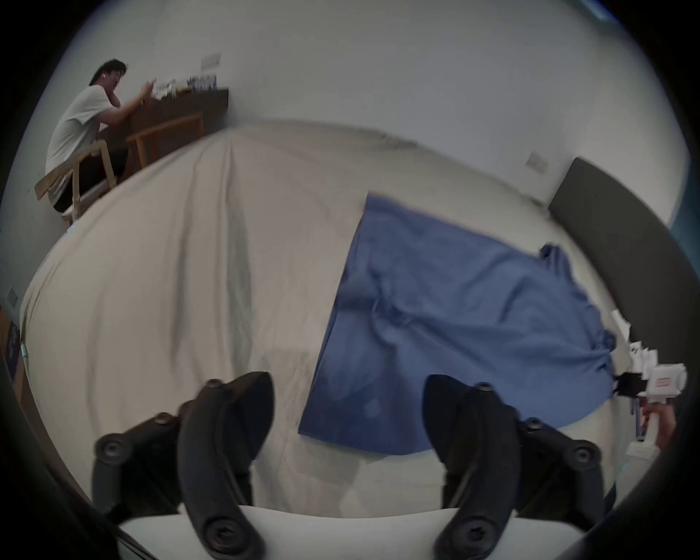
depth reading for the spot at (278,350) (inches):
5.4
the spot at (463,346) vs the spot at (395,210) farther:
spot at (395,210)
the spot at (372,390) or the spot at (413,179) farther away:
spot at (413,179)
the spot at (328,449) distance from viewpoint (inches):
4.0
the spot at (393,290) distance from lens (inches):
7.4
